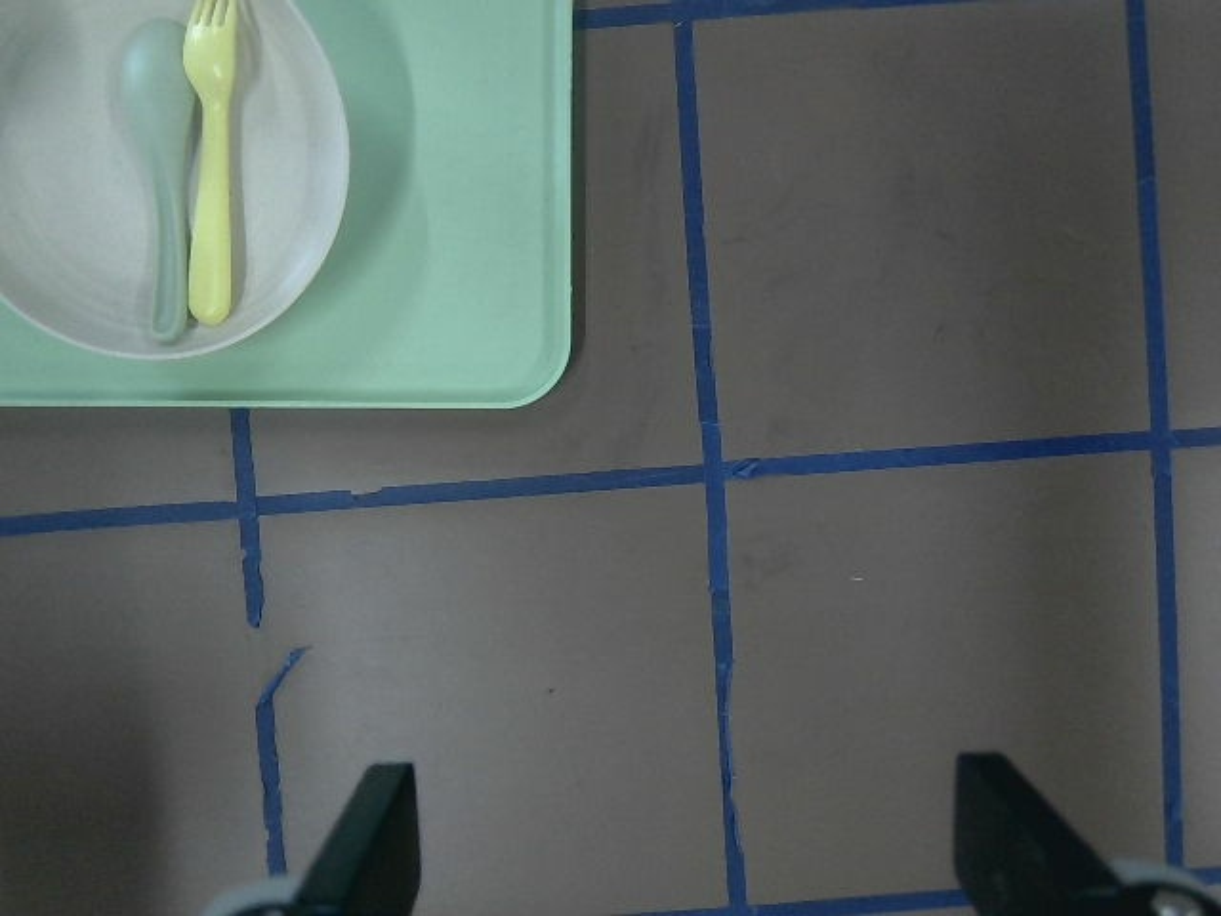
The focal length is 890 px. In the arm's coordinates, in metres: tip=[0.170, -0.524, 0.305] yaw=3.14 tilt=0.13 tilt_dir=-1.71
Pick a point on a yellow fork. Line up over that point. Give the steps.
Yellow fork: at (210, 48)
Spot straight below the gripper: (633, 583)
Error right in the image ≈ -0.202 m
Error up in the image ≈ 0.273 m
Image right, in the arm's axes = (cos(yaw), sin(yaw)) = (cos(3.14), sin(3.14)) = (-1.000, 0.002)
Image up, in the arm's axes = (-sin(yaw), cos(yaw)) = (-0.002, -1.000)
Move = error right * image right + error up * image up = -0.202 * (-1.000, 0.002) + 0.273 * (-0.002, -1.000) = (0.201, -0.273) m
Goal = tip + move = (0.170, -0.524) + (0.201, -0.273) = (0.371, -0.797) m
Length of the move = sqrt(0.201^2 + (-0.273)^2) = 0.339 m
Lined up before the move (within 0.02 m)? 0.339 >= 0.02, so no
